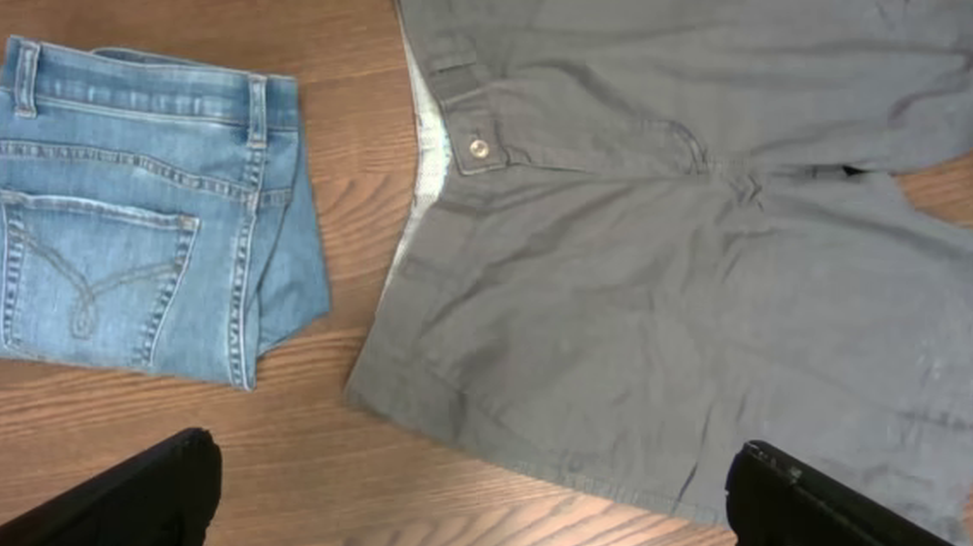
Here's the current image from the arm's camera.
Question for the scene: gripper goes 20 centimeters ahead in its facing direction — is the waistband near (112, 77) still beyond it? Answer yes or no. Yes
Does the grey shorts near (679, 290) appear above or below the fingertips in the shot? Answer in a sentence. The grey shorts near (679, 290) appears above the fingertips in the shot.
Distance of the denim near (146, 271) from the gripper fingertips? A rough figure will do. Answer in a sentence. The distance separating the denim near (146, 271) from the fingertips is 41 centimeters.
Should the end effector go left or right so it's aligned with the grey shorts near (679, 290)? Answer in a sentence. In the photo, the grey shorts near (679, 290) is found to the right of the gripper.
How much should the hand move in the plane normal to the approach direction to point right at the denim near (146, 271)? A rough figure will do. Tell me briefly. Move the gripper 25 centimeters left and 12 centimeters down.
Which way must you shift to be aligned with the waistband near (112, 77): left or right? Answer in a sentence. From the hand's current position, the waistband near (112, 77) is to the left.
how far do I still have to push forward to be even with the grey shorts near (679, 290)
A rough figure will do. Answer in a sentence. The approach depth from the fingertips to the grey shorts near (679, 290) is about 34 centimeters.
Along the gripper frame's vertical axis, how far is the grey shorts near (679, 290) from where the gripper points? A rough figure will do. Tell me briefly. The gripper should go 15 centimeters down.
